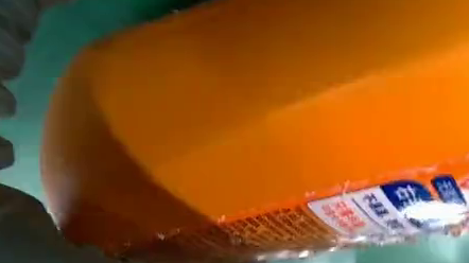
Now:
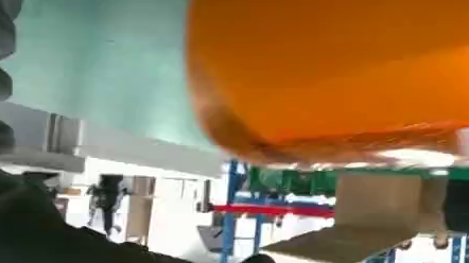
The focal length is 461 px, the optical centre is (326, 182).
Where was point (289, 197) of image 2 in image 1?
out of view
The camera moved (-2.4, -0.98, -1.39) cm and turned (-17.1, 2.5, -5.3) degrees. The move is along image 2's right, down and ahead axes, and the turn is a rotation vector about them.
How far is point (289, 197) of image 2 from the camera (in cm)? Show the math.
In image 1: out of view, so can't triangulate
Depth ≈ 320.9 cm
